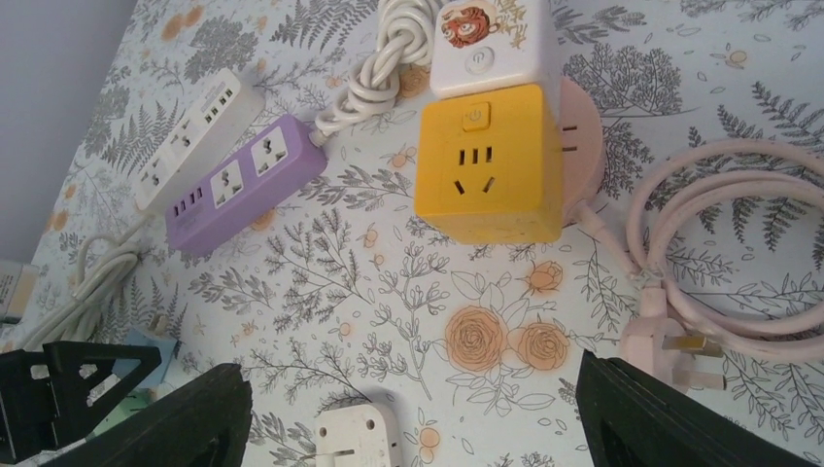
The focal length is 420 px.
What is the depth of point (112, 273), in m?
0.412
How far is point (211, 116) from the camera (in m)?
0.390
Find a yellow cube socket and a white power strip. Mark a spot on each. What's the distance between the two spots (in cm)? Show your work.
Yellow cube socket: pixel (490, 169), depth ~ 18.2 cm
White power strip: pixel (222, 114), depth ~ 38.5 cm
Gap in the image plane ~ 22.8 cm
Depth gap = 38.5 - 18.2 = 20.3 cm
Total distance = sqrt(gap in the image plane**2 + depth gap**2) = sqrt(22.8**2 + 20.3**2) = 30.5 cm
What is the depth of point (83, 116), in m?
0.605
